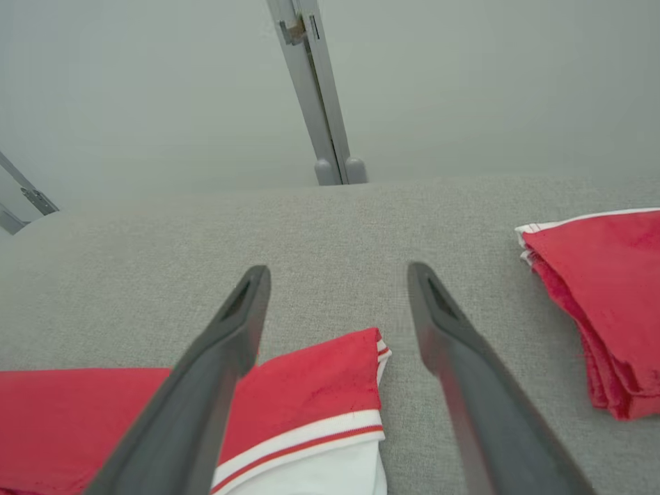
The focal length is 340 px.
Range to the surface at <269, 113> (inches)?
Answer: ~27.4 inches
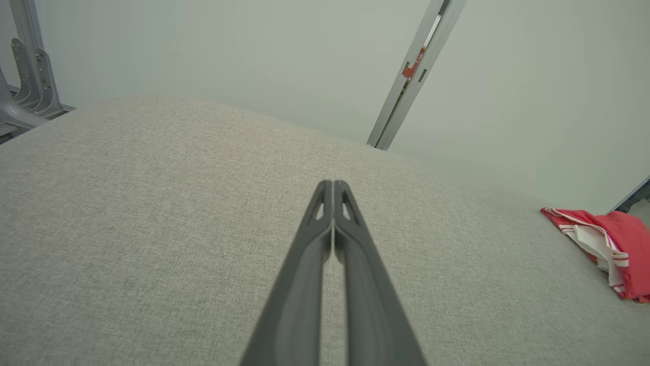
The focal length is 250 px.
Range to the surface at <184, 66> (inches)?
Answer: ~26.8 inches
